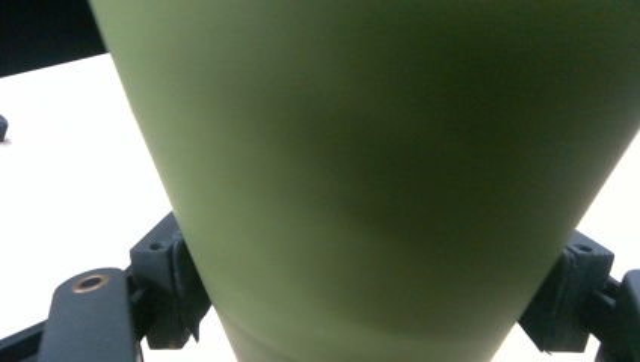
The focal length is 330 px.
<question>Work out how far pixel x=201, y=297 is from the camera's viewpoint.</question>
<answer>Its depth is about 78 mm.</answer>
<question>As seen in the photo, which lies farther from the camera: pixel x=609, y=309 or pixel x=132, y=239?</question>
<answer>It would be pixel x=132, y=239.</answer>
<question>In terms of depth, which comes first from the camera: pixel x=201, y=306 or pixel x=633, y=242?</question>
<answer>Pixel x=201, y=306 sits closer.</answer>
